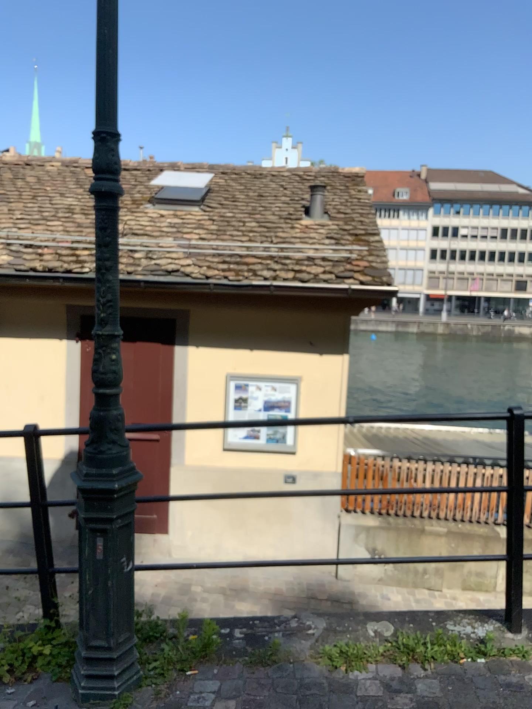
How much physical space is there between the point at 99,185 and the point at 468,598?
2.37 m

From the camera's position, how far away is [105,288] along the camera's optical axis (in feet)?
6.86

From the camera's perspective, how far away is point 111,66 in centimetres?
187

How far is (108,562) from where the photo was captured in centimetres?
220

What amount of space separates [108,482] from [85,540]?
0.75ft

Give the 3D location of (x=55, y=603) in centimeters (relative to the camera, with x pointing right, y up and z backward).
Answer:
(-93, -111, -265)

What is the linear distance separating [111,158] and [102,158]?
2.9 inches

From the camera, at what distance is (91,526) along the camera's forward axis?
2.16 meters

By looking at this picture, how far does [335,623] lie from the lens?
264 centimetres

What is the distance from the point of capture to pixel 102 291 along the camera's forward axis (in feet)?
6.86

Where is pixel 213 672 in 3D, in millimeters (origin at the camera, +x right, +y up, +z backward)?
(-213, -1272, -2377)

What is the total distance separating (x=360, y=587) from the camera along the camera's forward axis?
2.89m

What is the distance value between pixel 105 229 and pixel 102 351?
1.38ft

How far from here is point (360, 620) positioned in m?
2.65

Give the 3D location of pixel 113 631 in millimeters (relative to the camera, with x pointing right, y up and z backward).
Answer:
(-574, -1045, -2242)

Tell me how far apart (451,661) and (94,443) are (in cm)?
165

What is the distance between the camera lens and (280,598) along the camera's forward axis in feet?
9.33
